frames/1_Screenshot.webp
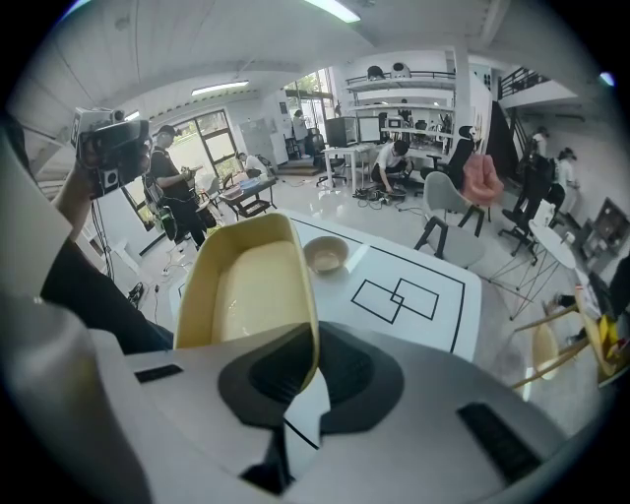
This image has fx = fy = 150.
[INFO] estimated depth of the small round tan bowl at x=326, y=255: 1.3 ft
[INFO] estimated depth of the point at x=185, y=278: 1.5 ft
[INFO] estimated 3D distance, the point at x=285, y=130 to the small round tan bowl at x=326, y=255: 20.5 ft
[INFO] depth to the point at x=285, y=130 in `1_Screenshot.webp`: 15.2 ft
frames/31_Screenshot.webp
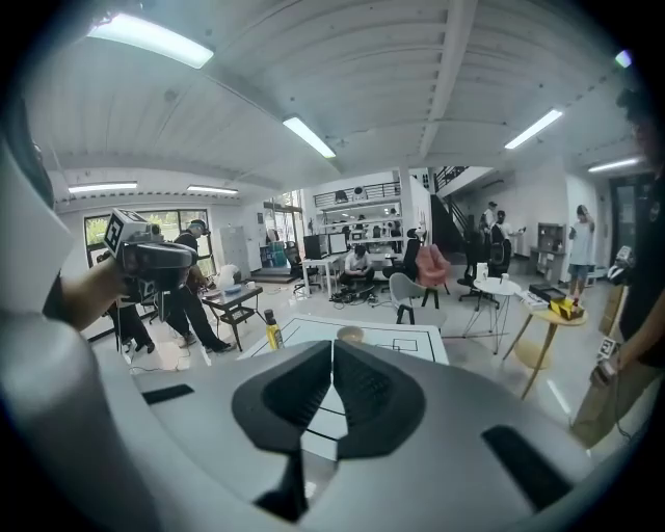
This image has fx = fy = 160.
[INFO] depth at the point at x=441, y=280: 7.8 ft
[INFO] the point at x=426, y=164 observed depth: 9.4 ft
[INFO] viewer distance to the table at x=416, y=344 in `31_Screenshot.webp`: 1.8 ft
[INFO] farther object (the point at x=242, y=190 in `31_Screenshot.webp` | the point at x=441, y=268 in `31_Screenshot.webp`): the point at x=242, y=190 in `31_Screenshot.webp`
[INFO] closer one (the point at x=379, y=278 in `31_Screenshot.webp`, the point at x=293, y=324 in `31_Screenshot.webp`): the point at x=293, y=324 in `31_Screenshot.webp`
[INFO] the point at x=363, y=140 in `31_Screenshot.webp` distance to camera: 7.8 ft
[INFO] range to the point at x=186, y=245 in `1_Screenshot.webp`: 8.0 ft
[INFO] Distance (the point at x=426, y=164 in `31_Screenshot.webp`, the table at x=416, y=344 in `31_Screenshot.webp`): 12.7 ft
